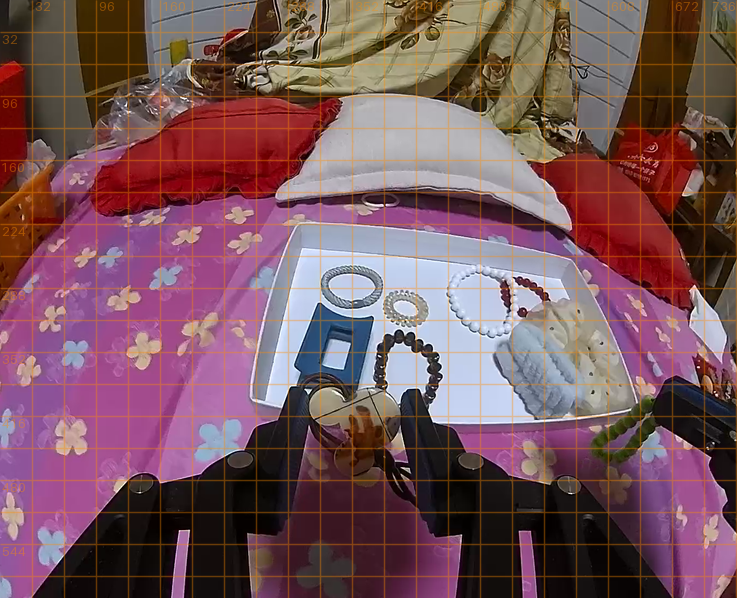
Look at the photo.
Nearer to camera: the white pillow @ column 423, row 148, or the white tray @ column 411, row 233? The white tray
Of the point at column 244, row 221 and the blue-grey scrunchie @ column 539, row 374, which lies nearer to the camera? The blue-grey scrunchie @ column 539, row 374
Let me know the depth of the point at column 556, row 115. 835 mm
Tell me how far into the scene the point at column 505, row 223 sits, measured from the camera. 456 mm
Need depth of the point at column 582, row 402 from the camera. 233 mm
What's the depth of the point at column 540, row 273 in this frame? 377 mm
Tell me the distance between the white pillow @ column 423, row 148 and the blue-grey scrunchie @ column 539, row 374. 315 mm
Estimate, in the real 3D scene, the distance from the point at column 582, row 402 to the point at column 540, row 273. 189 mm
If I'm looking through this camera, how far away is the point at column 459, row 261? 368 mm
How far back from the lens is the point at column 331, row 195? 414 mm
